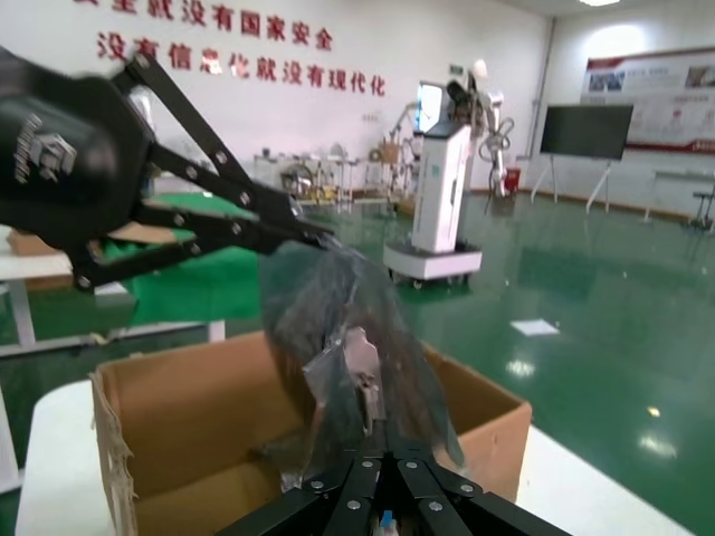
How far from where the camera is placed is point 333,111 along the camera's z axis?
6441 mm

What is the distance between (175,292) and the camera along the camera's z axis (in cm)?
125.3

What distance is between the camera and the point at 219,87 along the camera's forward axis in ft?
19.183

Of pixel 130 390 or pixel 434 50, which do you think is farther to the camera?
pixel 434 50

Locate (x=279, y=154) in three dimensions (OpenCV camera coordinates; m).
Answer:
(-1.108, -1.612, 6.066)

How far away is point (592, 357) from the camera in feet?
7.747

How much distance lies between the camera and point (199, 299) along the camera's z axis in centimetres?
131.1

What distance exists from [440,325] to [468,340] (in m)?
0.218

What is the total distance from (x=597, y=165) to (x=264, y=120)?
496.9cm

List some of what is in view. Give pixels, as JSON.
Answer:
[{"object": "bag", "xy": [336, 324]}]

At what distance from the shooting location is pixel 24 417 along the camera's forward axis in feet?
5.369

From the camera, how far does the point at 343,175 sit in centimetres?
629.4

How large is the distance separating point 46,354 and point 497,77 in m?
7.240

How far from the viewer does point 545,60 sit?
7247mm

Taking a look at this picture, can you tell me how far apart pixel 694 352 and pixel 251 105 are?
5.657 metres

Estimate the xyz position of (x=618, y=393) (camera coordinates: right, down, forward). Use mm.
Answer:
(1214, 577, 2037)

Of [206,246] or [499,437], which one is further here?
[499,437]

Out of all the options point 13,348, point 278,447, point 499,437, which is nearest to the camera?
point 499,437
